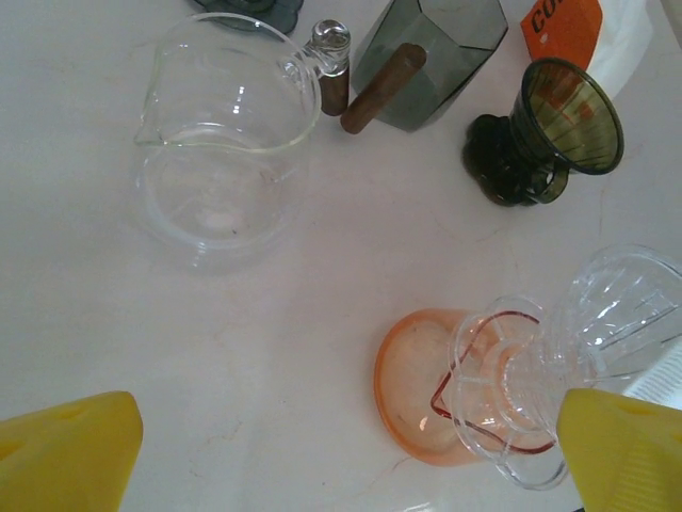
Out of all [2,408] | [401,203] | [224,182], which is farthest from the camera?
[401,203]

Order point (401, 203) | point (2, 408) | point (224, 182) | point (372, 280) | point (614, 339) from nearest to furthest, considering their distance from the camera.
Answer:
1. point (614, 339)
2. point (2, 408)
3. point (224, 182)
4. point (372, 280)
5. point (401, 203)

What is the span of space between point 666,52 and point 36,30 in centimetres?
76.1

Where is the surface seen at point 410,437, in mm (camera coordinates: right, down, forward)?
(46, 121, 278)

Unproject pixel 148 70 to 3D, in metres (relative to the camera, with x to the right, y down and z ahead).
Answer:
(-0.135, -0.129, 0.290)

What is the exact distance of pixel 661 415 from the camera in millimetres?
75

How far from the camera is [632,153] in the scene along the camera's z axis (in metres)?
0.489

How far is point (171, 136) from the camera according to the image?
28.2 centimetres

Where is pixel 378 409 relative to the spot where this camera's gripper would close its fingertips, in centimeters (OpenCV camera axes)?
(2.3, 6.6, 18.1)

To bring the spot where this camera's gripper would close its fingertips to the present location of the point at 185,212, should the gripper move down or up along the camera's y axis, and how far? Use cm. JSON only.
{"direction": "up", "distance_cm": 6.2}

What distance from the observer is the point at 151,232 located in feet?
0.850

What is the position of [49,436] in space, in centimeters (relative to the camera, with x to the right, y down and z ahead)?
(-5.0, 3.1, 7.1)

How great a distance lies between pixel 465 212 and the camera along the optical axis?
0.362 metres

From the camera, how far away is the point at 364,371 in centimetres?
28.4

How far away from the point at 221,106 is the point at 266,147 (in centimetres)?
4.4

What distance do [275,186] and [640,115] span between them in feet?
1.626

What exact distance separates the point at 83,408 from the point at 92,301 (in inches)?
7.00

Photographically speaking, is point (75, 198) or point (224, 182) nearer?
point (75, 198)

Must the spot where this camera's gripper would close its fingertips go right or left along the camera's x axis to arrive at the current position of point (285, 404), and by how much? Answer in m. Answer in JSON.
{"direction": "left", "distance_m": 0.036}

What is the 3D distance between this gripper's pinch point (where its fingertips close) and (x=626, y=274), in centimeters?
14.8

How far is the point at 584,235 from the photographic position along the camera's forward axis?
0.412 meters

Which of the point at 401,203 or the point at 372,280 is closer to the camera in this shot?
the point at 372,280

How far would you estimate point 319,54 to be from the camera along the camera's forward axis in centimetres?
22.7

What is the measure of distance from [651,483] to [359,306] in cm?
23.3

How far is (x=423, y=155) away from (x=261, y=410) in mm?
243

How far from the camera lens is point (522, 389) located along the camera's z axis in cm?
20.3

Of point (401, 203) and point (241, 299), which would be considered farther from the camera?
point (401, 203)
